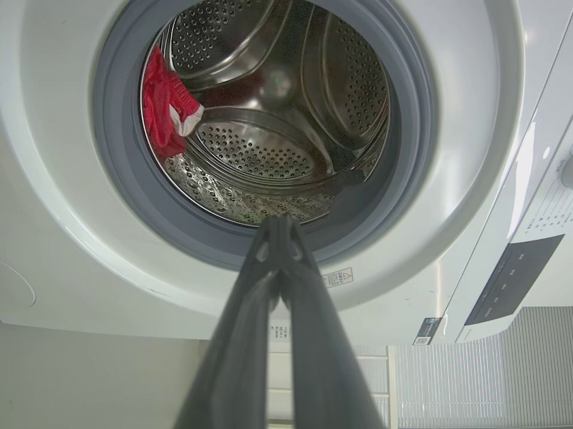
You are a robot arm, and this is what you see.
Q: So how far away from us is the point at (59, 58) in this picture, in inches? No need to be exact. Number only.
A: 10
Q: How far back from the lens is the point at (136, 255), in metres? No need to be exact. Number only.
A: 0.40
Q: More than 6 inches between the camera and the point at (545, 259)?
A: Yes.
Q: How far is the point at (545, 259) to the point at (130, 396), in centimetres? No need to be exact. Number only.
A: 111
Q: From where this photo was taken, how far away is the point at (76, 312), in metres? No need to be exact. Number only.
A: 0.45
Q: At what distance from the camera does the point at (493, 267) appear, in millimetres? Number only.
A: 372
